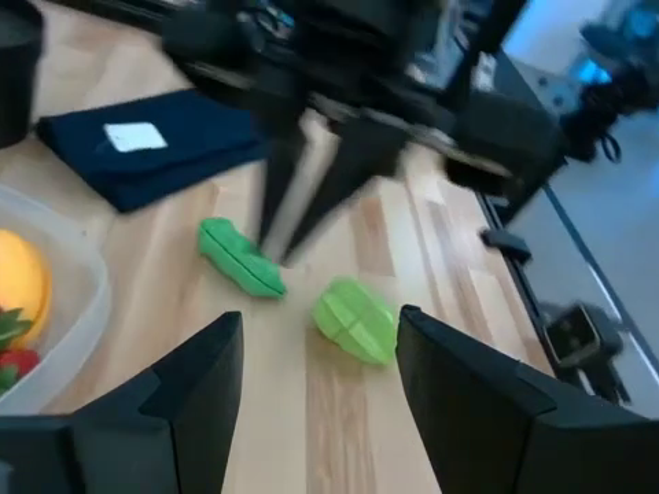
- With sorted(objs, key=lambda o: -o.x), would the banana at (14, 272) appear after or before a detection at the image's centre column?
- after
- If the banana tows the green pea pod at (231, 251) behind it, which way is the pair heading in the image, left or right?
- left
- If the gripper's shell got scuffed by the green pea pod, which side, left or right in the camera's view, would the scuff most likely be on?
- left
